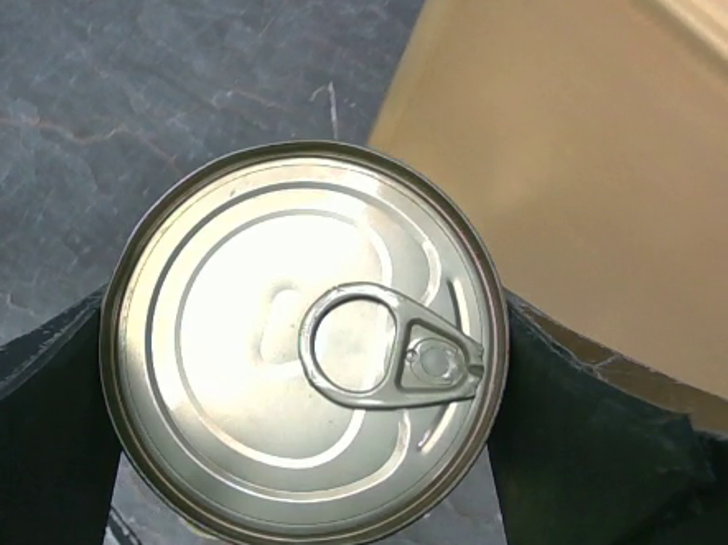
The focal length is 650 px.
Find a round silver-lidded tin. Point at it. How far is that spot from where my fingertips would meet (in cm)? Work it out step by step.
Where the fingertips would meet: at (303, 298), depth: about 14.9 cm
Round silver-lidded tin: at (305, 340), depth: about 11.4 cm
Ahead = object depth - fingertip depth = 11.4 - 14.9 = -3.5 cm
Right of the fingertips: about 0.1 cm
Down from the fingertips: about 0.3 cm
Distance = sqrt(ahead^2 + right^2 + down^2) = sqrt((-3.5)^2 + 0.1^2 + 0.3^2) = 3.5 cm
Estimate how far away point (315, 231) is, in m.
0.12
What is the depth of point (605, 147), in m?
0.28
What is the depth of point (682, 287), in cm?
30.1
